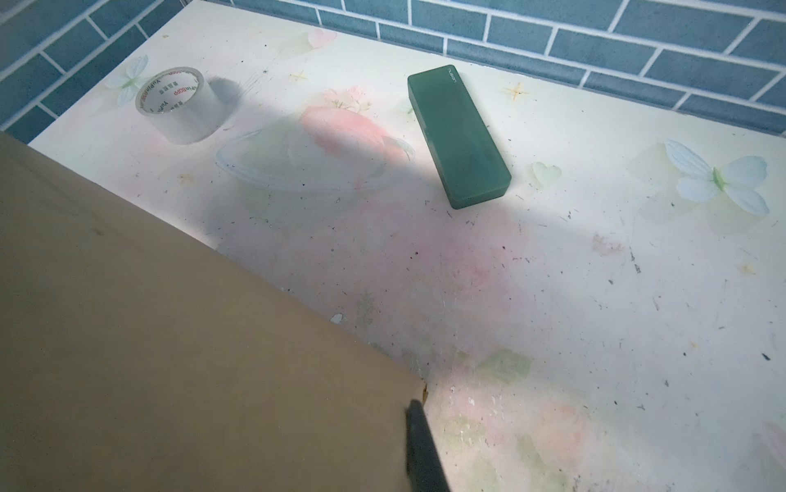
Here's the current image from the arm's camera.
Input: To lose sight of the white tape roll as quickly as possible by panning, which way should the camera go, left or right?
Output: Right
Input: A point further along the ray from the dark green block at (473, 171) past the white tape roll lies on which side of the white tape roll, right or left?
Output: Left
